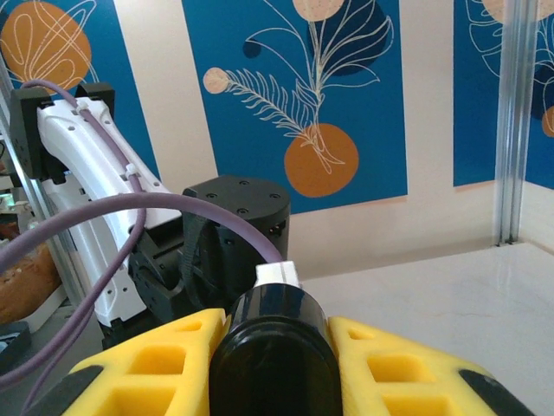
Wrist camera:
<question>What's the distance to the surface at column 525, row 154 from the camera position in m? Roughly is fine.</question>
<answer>0.73 m</answer>
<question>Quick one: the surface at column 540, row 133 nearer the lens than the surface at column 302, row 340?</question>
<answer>no</answer>
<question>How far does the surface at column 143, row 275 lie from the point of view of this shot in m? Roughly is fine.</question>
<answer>0.26 m</answer>
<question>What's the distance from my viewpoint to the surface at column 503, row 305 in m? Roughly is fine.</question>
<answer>0.57 m</answer>
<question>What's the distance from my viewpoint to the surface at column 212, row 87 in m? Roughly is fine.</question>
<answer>0.68 m</answer>
